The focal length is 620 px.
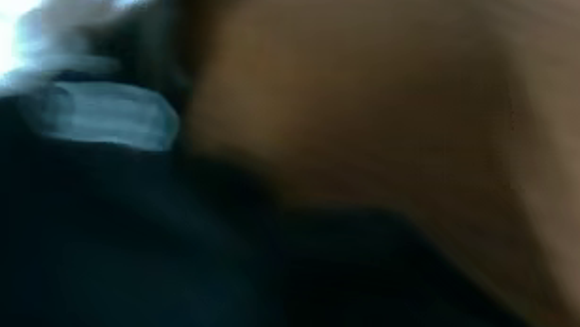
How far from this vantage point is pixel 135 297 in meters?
0.385

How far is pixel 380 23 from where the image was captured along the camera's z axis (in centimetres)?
43.4

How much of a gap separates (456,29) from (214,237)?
0.697 feet

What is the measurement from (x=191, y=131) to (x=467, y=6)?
0.217 metres

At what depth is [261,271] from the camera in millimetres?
389

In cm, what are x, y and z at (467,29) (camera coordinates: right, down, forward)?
(12.2, -9.2, 40.7)

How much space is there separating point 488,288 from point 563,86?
0.453ft

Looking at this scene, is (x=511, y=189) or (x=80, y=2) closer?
(x=511, y=189)

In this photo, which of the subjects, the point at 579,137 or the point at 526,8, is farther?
the point at 526,8

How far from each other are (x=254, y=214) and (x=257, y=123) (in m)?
0.070

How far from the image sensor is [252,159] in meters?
0.439

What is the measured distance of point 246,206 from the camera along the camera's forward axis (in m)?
0.419

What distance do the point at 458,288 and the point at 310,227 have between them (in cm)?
10.1

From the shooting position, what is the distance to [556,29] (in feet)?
1.255

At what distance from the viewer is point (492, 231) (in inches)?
14.19

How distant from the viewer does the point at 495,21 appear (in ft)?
1.314

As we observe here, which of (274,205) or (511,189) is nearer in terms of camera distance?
(511,189)

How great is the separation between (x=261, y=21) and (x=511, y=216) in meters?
0.237

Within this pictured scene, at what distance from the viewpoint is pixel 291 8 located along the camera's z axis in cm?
46.6

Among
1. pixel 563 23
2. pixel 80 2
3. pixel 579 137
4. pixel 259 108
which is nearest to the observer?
pixel 579 137

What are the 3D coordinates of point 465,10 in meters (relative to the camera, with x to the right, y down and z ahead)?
(0.122, -0.106, 0.411)

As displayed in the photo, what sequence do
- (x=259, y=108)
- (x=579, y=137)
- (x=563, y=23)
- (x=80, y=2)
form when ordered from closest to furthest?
1. (x=579, y=137)
2. (x=563, y=23)
3. (x=80, y=2)
4. (x=259, y=108)

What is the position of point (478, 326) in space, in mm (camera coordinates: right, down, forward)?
(109, 94, 341)
